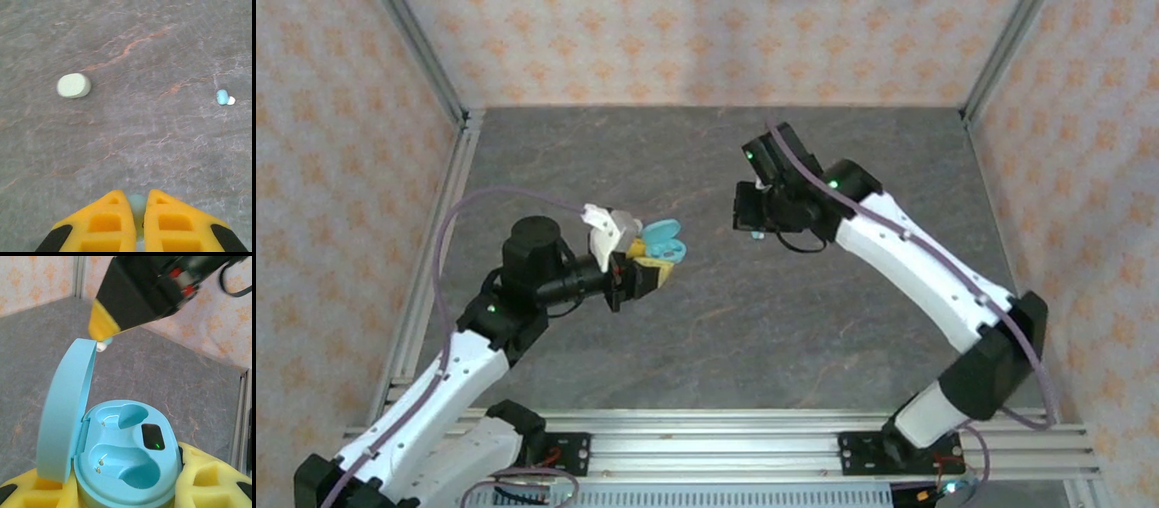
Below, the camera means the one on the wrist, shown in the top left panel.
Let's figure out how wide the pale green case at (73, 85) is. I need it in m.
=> 0.044 meters
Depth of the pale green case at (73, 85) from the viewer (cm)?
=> 36.1 centimeters
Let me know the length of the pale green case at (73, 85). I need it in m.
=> 0.064 meters
